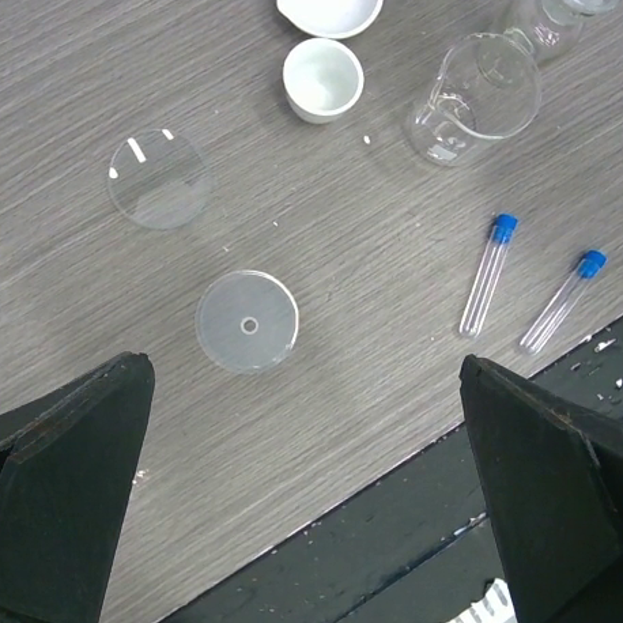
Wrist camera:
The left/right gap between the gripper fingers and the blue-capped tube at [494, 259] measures twelve centimetres right.
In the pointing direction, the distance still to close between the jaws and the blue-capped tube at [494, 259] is sixteen centimetres.
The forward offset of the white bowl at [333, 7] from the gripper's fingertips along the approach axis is twenty-seven centimetres.
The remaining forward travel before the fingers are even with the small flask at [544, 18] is twenty-two centimetres.
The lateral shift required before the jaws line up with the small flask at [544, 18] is thirteen centimetres right.
